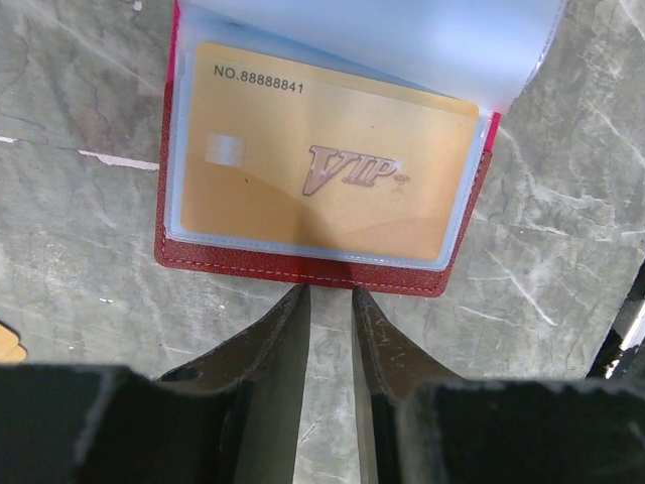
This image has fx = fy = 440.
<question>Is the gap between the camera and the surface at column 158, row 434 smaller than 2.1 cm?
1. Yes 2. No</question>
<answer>2. No</answer>
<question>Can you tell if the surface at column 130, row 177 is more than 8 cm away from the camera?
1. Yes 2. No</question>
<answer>1. Yes</answer>
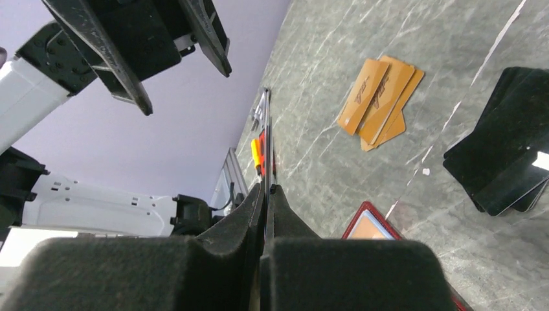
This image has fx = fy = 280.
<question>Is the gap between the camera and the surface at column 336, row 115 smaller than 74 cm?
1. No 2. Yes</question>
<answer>2. Yes</answer>
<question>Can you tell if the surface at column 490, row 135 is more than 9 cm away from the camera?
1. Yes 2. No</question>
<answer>1. Yes</answer>
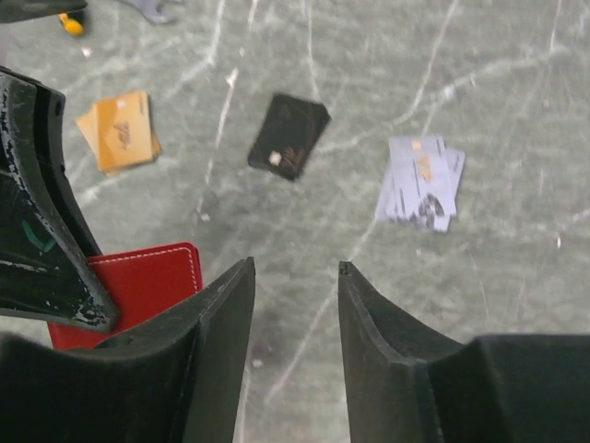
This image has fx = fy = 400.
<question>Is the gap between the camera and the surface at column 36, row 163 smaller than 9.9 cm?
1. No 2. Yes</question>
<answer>1. No</answer>
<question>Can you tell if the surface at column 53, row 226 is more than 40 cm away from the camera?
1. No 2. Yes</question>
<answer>1. No</answer>
